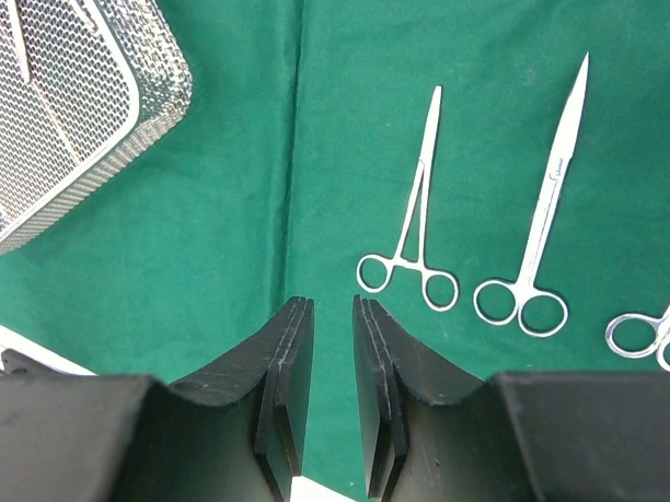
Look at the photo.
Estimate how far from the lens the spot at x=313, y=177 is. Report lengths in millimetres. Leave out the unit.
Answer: 295
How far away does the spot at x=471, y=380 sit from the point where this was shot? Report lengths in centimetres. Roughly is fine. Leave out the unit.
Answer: 7
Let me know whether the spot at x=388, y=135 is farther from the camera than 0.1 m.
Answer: Yep
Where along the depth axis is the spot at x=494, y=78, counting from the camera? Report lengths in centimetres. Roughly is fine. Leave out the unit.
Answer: 23
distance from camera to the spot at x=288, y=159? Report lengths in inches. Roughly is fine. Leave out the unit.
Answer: 12
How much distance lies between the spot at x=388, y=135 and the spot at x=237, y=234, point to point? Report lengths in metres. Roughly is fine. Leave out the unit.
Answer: 0.14
